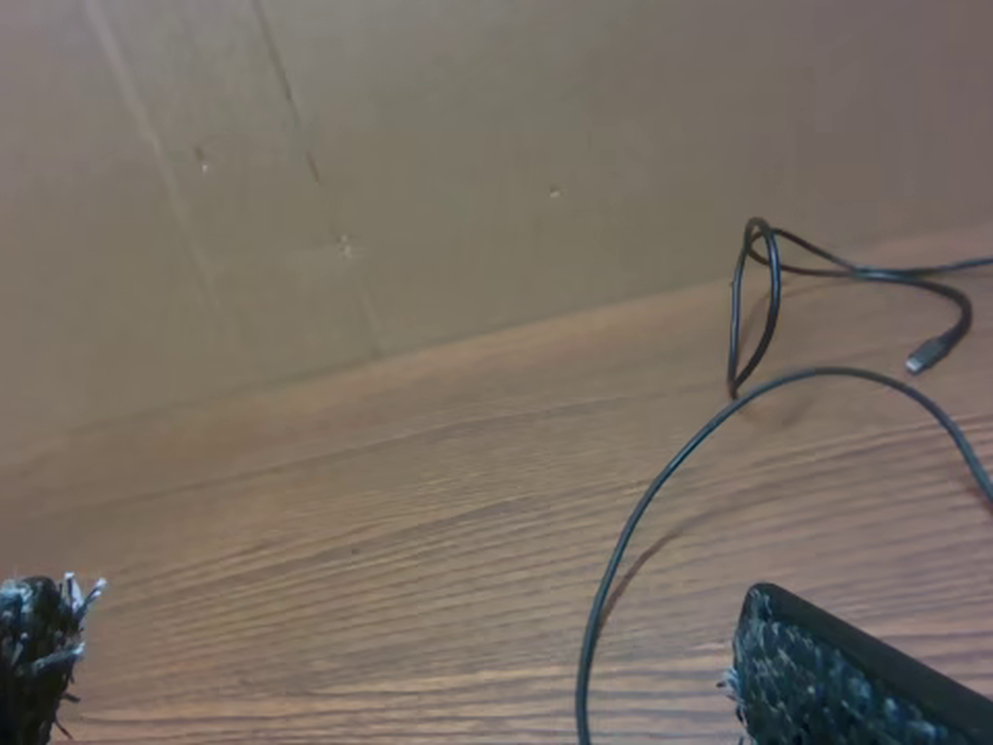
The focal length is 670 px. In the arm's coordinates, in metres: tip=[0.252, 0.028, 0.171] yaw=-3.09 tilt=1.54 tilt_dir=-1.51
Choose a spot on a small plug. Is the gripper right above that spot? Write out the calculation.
Small plug: pixel (925, 354)
Spot straight below the gripper: below the image
Error right in the image: about 0.258 m
Error up in the image: about 0.287 m
Image right, in the arm's axes = (cos(yaw), sin(yaw)) = (cos(-3.09), sin(-3.09)) = (-0.999, -0.052)
Image up, in the arm's axes = (-sin(yaw), cos(yaw)) = (0.052, -0.999)
Move = error right * image right + error up * image up = 0.258 * (-0.999, -0.052) + 0.287 * (0.052, -0.999) = (-0.243, -0.300) m
New position = tip + move = (0.252, 0.028) + (-0.243, -0.300) = (0.009, -0.272) m
Distance to move = sqrt((-0.243)^2 + (-0.300)^2) = 0.386 m
Lined up (within 0.02 m)? 0.386 >= 0.02, so no
